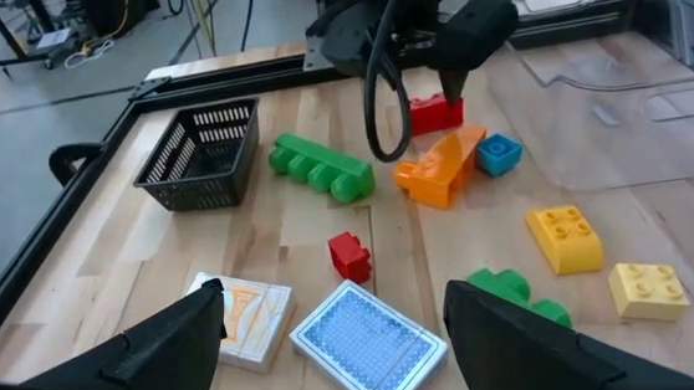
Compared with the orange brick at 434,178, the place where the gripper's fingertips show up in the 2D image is lower.
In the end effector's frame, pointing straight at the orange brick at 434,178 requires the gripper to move down.
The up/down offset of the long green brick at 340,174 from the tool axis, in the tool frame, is 3.2 cm down.
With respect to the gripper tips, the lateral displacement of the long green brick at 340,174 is 2.7 cm right.
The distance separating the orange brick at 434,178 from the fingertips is 28.1 cm.
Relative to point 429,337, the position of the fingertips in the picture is higher.
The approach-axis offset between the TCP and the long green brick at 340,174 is 29.7 cm.
